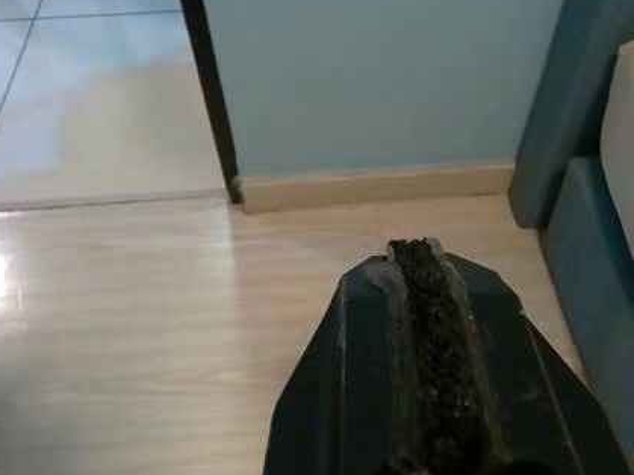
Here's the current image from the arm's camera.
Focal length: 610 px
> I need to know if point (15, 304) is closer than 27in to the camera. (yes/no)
no
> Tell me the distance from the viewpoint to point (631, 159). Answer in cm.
64.3cm from the camera.
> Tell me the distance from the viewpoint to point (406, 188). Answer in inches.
That's 38.2in.
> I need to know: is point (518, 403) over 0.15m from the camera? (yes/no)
no
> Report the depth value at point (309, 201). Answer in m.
About 0.976m.
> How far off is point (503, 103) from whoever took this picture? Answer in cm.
About 84.3cm.
